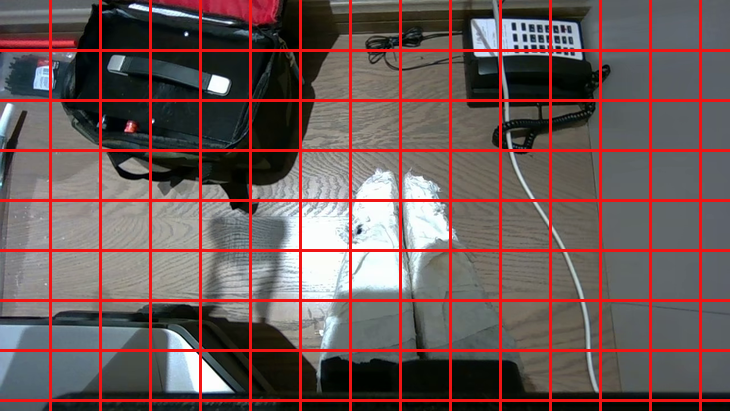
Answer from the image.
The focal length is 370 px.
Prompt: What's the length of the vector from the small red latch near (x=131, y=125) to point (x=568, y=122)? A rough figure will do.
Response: 28 inches

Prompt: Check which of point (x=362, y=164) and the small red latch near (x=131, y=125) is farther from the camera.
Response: point (x=362, y=164)

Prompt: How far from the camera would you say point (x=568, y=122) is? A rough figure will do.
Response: 25 inches

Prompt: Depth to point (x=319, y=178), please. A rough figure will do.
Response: 26 inches

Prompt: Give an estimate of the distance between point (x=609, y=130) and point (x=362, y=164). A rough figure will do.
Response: 16 inches

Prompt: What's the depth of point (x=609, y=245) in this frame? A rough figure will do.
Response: 24 inches

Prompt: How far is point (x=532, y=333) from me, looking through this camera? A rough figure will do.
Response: 23 inches

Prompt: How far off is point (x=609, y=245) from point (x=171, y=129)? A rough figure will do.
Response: 28 inches

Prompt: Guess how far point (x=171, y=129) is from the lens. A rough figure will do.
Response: 21 inches

